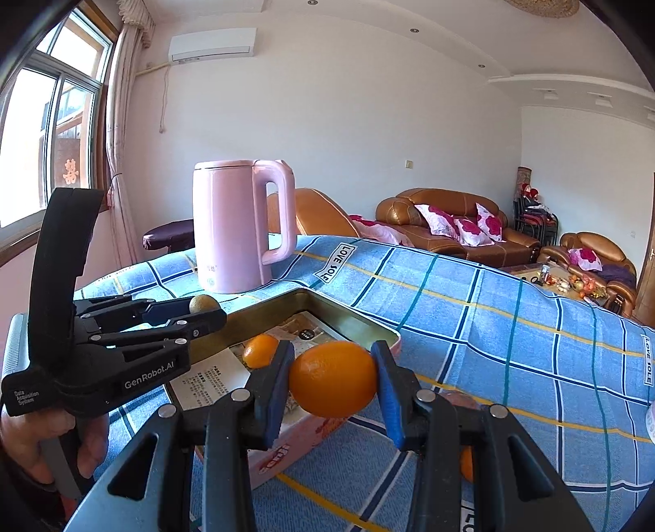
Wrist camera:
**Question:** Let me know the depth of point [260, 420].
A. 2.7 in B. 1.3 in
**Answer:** A. 2.7 in

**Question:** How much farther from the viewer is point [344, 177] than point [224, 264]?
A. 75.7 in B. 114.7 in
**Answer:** A. 75.7 in

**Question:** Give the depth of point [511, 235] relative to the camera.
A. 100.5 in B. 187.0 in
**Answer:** A. 100.5 in

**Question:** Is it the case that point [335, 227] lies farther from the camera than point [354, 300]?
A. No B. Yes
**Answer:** B. Yes

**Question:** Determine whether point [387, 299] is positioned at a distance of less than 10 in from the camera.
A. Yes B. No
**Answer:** B. No

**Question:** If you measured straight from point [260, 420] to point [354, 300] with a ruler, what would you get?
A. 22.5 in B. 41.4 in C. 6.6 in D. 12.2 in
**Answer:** D. 12.2 in

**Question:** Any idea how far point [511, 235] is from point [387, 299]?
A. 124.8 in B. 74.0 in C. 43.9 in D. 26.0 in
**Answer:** A. 124.8 in

